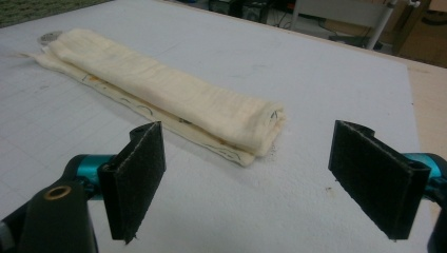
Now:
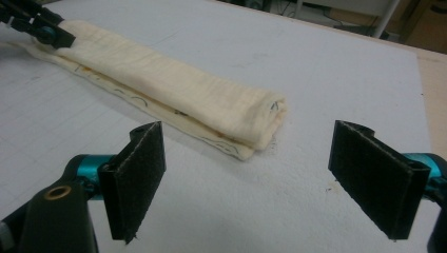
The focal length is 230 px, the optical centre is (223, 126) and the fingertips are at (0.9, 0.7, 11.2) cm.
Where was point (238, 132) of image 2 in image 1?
[240, 139]
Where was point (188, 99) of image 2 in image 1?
[192, 108]
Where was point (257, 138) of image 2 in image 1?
[258, 145]
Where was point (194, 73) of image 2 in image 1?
[197, 83]
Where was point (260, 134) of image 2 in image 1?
[261, 141]
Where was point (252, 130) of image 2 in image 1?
[253, 137]
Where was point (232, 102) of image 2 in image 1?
[234, 111]
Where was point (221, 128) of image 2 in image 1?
[224, 135]
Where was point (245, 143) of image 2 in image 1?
[246, 150]
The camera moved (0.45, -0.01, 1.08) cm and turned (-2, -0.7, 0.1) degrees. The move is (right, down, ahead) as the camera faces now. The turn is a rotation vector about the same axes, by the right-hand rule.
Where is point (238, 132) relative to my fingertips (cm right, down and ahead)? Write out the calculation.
Same point in image 1: (240, 139)
Lens distortion: small
With the camera's turn undone = (240, 139) rotated by (2, 0.7, -0.1) degrees = (243, 131)
Disparity in x = 243 - 238 = 5 px, too small to triangulate
Depth by eye ≈ 17.6 cm
Right of the camera = (x - centre x) · depth / focal length = (238 - 223) · 17.6 / 230 = 1.1 cm
Down from the camera = (y - centre y) · depth / focal length = (132 - 126) · 17.6 / 230 = 0.5 cm
From the fingertips = (right, down, depth) - fingertips = (1.1, 0.5, 17.6) - (0.9, 0.7, 11.2) = (0.2, -0.2, 6.4) cm
Would the fingertips close on that exact spot? no
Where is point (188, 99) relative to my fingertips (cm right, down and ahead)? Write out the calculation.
Same point in image 1: (192, 108)
Lens distortion: small
With the camera's turn undone = (192, 108) rotated by (2, 0.7, -0.1) degrees = (195, 100)
Disparity in x = 195 - 188 = 7 px, too small to triangulate
Depth by eye ≈ 19.5 cm
Right of the camera = (x - centre x) · depth / focal length = (188 - 223) · 19.5 / 230 = -3.0 cm
Down from the camera = (y - centre y) · depth / focal length = (99 - 126) · 19.5 / 230 = -2.3 cm
From the fingertips = (right, down, depth) - fingertips = (-3.0, -2.3, 19.5) - (0.9, 0.7, 11.2) = (-3.9, -3.0, 8.3) cm
Would the fingertips close on that exact spot? no
